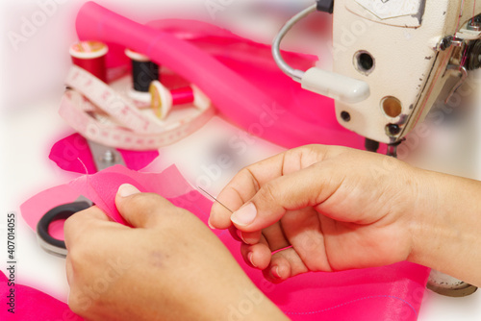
Operator: how long is the spool of thread at <175, 98> actually, not in the image
Roughly is fine. Reply in plain English.
Robot: Tip to tip, the spool of thread at <175, 98> measures about 5 cm.
Operator: With the gripper opened to 4 cm, will the spool of thread at <175, 98> fit between the fingers?
Robot: Yes
Operator: For the scissors and the spool of thread at <175, 98>, whose distance to the camera is larger? Reply in plain English.
Robot: Of the pair the scissors and the spool of thread at <175, 98>, the one farther out is the spool of thread.
